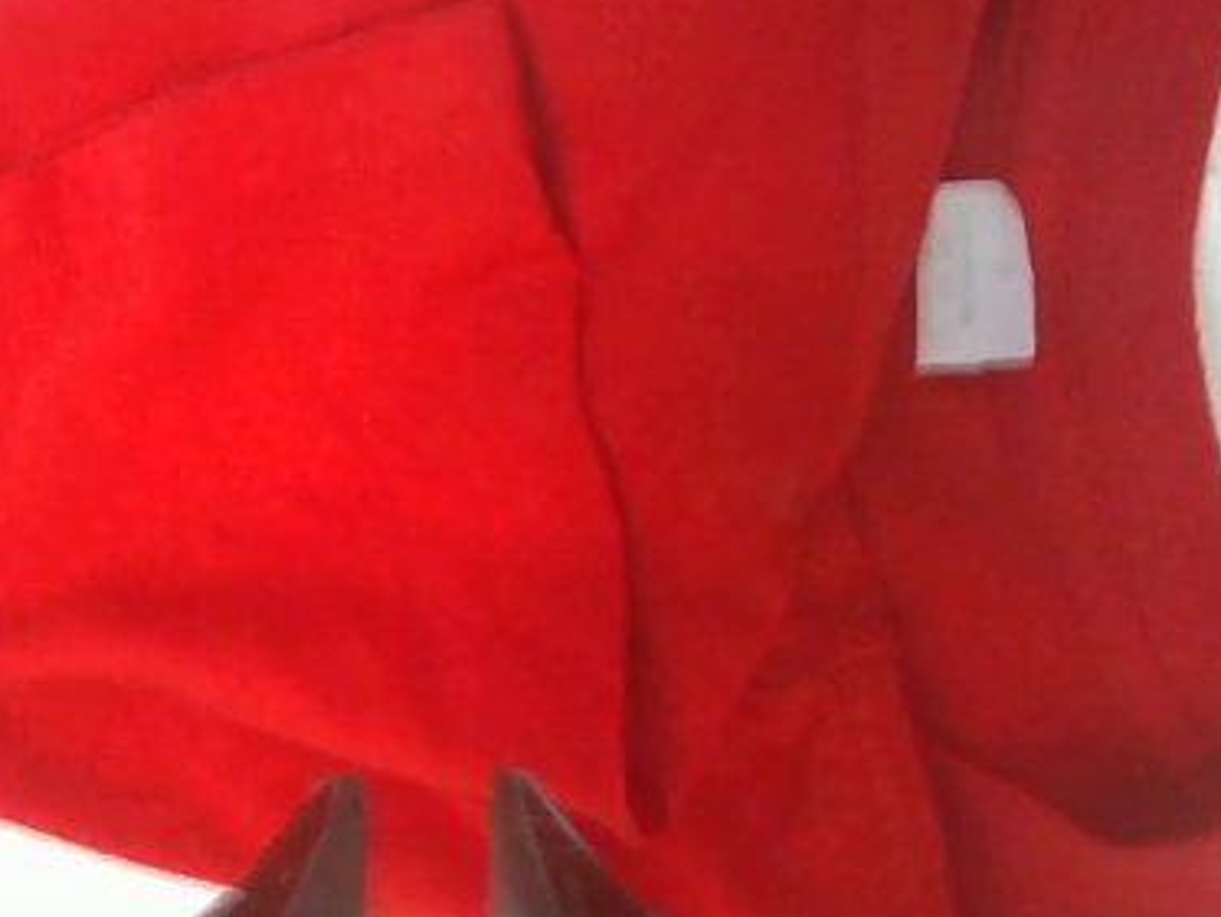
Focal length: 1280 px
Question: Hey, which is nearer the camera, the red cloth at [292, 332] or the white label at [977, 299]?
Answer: the white label

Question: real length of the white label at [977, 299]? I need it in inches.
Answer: 1.0 in

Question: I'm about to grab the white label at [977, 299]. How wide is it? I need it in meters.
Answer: 0.015 m

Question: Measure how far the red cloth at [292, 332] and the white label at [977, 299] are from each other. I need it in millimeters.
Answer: 115 mm

